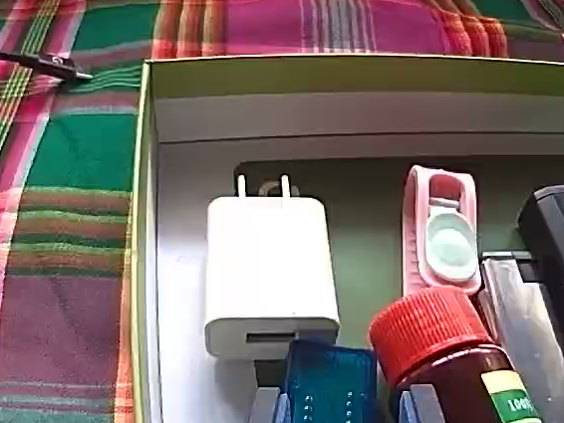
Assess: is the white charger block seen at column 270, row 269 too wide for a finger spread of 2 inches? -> nope
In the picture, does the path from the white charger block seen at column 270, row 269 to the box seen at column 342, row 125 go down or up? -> up
